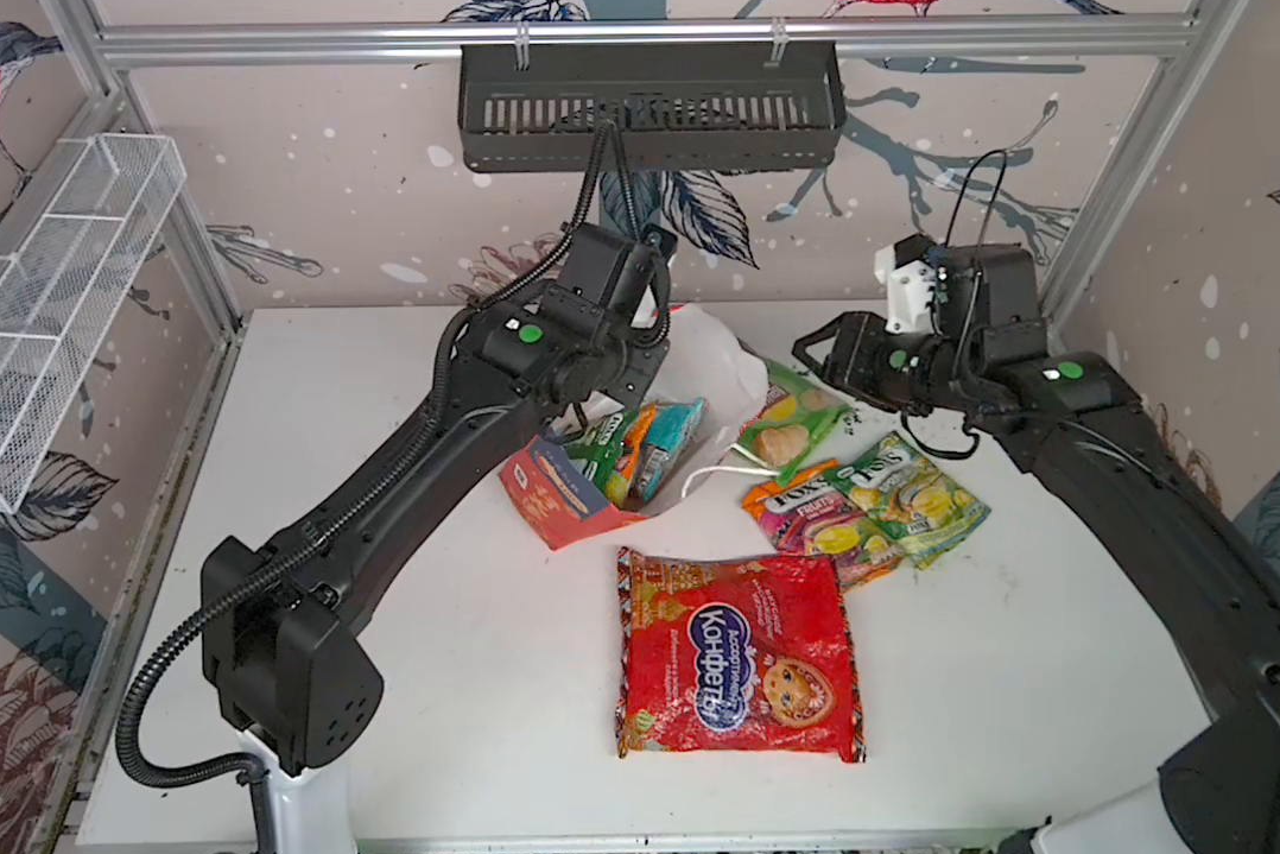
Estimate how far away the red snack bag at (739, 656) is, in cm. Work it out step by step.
Real size ~ 23.4 cm
Endpoints: (621, 652), (857, 659)
Apparent size = sqrt((857 - 621)**2 + (659 - 652)**2) = 236 px
Focal length ~ 860 px
Depth = focal length * real size / apparent size = 860 * 23.4 / 236 = 85.3 cm
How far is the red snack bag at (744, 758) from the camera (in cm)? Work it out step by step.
Real size ~ 23.5 cm
Endpoints: (618, 756), (869, 759)
Apparent size = sqrt((869 - 618)**2 + (759 - 756)**2) = 251 px
Depth = focal length * real size / apparent size = 860 * 23.5 / 251 = 80.5 cm
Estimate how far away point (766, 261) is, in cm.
121.4
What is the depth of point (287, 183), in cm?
110.0
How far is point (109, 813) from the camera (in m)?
0.827
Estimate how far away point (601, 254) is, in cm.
61.2
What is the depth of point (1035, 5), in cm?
93.9
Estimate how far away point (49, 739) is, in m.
0.887
